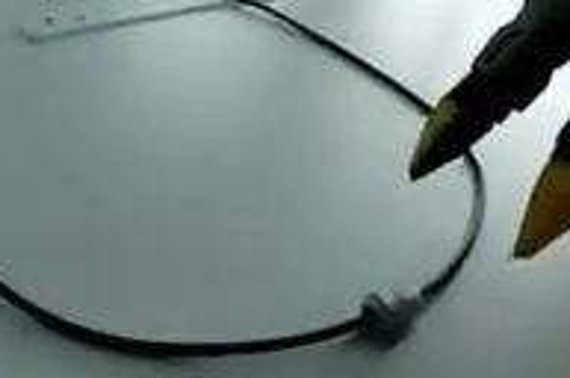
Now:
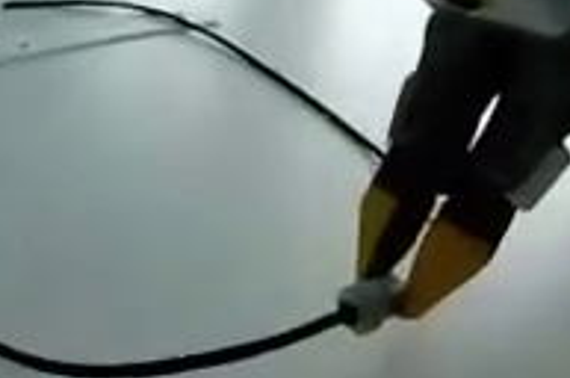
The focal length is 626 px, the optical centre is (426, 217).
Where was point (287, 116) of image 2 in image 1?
[347, 85]
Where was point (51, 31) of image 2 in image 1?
[106, 5]
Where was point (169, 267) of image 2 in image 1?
[235, 227]
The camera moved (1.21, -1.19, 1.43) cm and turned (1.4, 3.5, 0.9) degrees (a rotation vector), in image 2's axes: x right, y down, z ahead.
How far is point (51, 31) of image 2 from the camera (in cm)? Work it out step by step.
Same point in image 1: (106, 5)
Lens distortion: too large to triangulate
Estimated depth ≈ 52.7 cm
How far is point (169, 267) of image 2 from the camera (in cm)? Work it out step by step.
Same point in image 1: (235, 227)
Lens distortion: too large to triangulate
Estimated depth ≈ 32.9 cm
